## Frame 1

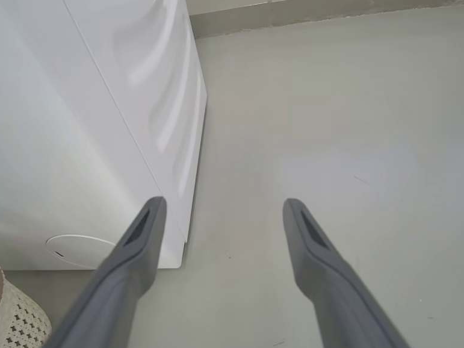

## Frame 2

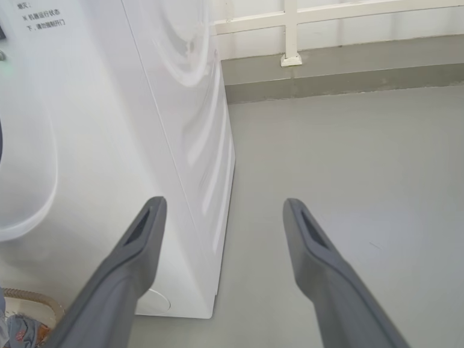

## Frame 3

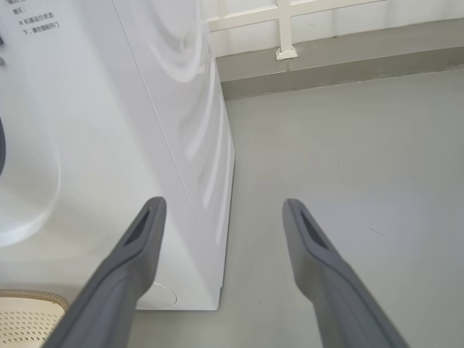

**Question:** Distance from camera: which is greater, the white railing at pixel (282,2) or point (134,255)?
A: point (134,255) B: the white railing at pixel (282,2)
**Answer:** B

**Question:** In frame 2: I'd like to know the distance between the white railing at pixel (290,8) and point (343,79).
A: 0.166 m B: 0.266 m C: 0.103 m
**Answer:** B

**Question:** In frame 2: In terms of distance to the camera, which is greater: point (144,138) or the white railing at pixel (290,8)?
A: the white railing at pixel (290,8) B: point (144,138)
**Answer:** A

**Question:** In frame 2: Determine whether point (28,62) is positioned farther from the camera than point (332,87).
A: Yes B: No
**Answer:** B

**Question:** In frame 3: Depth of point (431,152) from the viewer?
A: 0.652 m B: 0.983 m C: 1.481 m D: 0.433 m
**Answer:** A

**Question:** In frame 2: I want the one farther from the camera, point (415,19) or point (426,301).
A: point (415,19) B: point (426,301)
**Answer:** A

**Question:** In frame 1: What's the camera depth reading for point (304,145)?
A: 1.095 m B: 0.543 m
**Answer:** B

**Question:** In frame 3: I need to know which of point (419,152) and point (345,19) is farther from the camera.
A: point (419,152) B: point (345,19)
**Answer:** B

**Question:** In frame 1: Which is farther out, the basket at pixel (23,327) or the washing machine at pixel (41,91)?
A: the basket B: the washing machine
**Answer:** A

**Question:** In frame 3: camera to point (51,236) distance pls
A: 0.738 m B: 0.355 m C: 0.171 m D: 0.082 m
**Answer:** B

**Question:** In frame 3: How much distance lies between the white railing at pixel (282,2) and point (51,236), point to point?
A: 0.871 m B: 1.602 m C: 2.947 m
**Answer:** A

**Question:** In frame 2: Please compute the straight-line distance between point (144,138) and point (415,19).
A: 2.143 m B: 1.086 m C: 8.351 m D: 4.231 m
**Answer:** B

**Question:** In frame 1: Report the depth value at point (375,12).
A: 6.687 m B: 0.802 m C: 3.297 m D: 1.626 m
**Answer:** B

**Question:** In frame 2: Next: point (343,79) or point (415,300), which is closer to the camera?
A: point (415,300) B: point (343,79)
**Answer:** A

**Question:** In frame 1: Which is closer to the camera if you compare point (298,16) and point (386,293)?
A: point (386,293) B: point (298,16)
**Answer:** A

